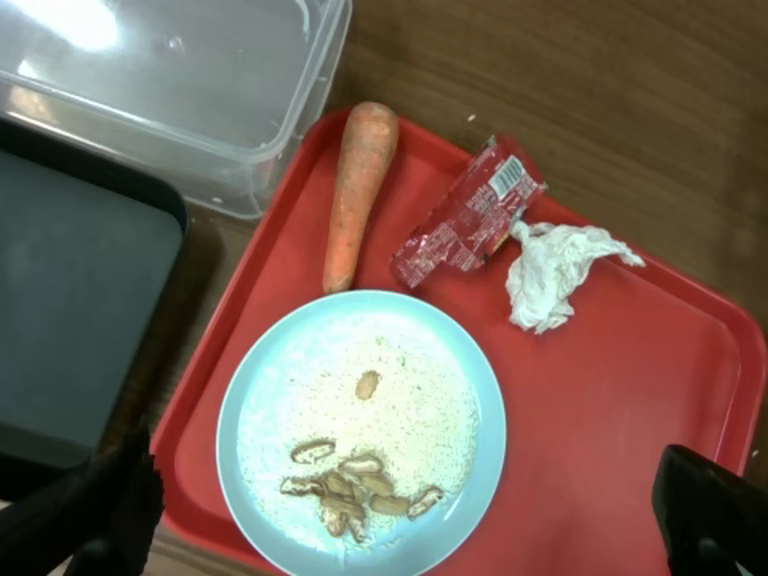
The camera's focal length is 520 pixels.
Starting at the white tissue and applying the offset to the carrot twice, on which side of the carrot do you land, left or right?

left

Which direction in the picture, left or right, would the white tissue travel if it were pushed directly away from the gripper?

right

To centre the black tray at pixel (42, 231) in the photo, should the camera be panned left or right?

left

